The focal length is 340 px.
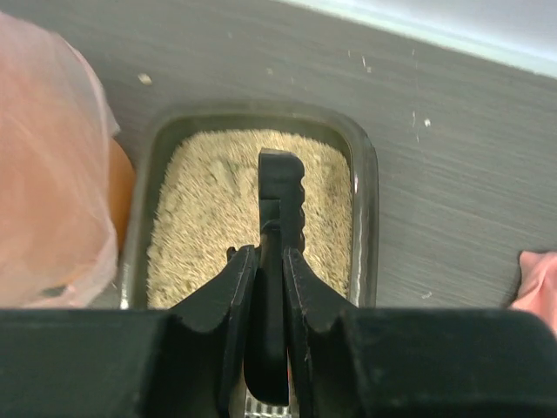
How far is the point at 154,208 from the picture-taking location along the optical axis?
391 mm

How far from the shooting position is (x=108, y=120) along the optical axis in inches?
11.36

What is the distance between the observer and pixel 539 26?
1.314ft

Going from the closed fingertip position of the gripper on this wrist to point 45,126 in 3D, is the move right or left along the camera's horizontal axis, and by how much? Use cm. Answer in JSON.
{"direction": "left", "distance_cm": 15.7}

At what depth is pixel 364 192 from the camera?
330mm

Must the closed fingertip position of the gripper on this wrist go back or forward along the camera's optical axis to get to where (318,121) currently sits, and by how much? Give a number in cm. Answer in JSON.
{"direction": "forward", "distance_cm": 17.0}

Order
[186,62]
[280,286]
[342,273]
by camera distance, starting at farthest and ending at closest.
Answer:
[186,62], [342,273], [280,286]

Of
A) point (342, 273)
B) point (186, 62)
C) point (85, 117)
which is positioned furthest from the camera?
point (186, 62)

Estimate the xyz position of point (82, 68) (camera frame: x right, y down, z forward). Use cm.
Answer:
(-16.0, -12.0, 28.2)

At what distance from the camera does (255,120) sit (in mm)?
395

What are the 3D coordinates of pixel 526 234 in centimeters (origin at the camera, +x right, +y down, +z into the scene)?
(29.5, 2.5, 39.4)

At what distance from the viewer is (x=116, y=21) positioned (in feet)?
1.576

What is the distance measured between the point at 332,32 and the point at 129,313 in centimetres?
49.5

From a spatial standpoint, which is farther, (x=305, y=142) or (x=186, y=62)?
(x=186, y=62)

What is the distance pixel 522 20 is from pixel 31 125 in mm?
515

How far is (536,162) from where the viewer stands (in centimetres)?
40.6

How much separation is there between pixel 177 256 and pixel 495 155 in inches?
15.76

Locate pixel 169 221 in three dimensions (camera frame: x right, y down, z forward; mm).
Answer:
(-123, 10, 402)

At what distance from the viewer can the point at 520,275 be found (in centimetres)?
38.8

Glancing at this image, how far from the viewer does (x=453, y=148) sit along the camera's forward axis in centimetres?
41.6

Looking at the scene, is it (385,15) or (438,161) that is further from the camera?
(385,15)

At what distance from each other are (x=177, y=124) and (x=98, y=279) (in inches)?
7.12

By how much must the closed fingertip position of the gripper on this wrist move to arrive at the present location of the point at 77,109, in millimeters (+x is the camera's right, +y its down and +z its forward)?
(-151, -98, 114)

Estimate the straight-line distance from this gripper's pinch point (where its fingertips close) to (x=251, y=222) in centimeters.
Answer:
25.6

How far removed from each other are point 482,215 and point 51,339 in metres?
0.457

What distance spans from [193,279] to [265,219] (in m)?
0.249

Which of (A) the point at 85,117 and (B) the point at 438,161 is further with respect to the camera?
(B) the point at 438,161
